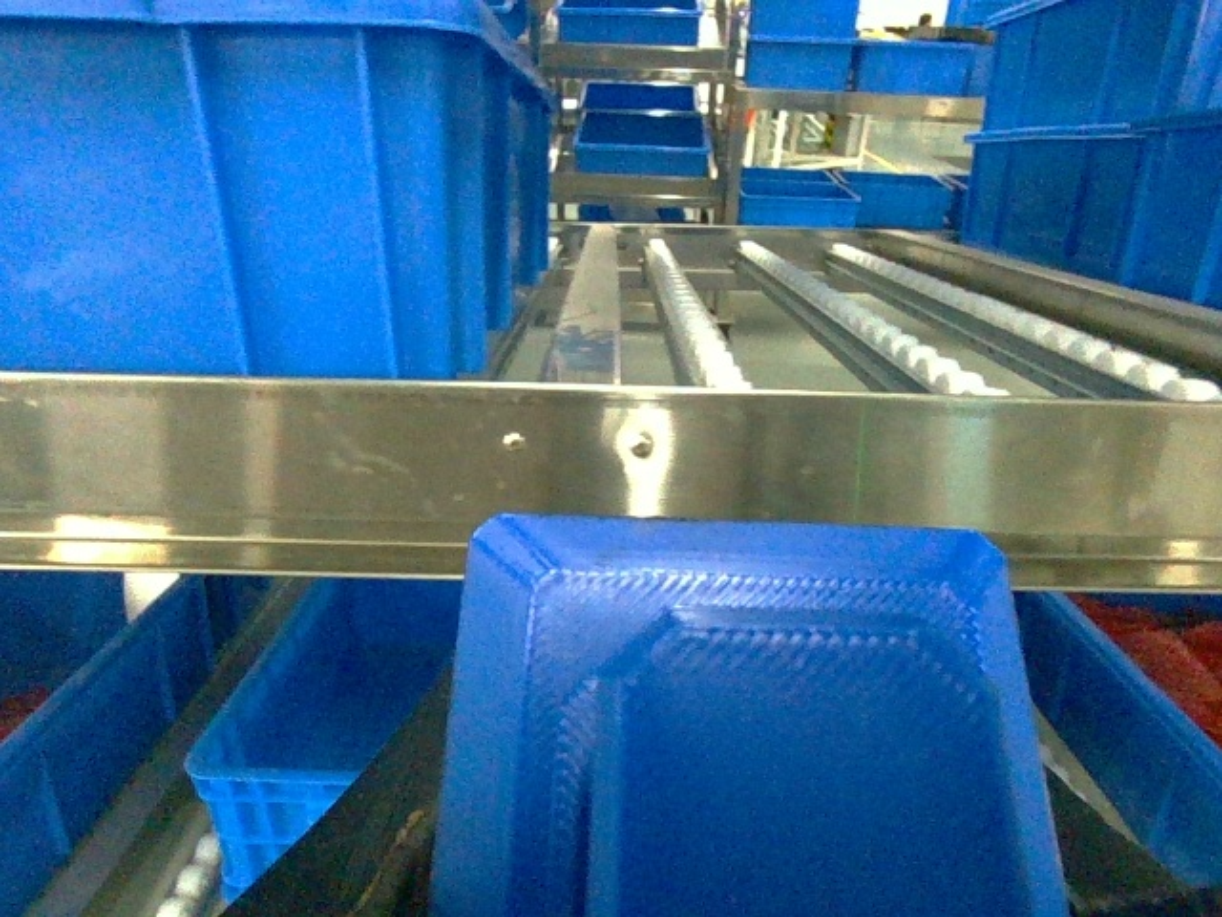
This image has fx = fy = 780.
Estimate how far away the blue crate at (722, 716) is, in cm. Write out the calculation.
Actual size ≈ 4.8 cm
Edge pixels: (451, 716), (1030, 716)
Size in pixels = 1030 - 451 = 579 px
Distance = focal length * actual size / size in pixels = 780 * 4.8 / 579 = 6.5 cm
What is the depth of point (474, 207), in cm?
34.9
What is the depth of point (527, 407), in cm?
33.3
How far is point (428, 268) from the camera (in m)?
0.329
